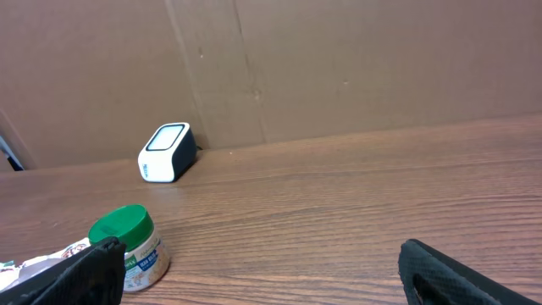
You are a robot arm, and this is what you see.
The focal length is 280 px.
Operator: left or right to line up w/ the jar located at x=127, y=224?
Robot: That's left.
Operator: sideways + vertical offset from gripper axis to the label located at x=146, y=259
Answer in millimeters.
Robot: The gripper should go 144 mm left and 175 mm down.
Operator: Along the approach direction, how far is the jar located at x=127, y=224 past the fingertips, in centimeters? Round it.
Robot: About 18 cm.
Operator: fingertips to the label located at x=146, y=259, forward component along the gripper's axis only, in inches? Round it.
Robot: About 6 in.
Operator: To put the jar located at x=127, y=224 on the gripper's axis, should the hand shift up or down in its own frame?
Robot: To aim directly at the jar located at x=127, y=224, the end effector must shift, in its own frame, down.
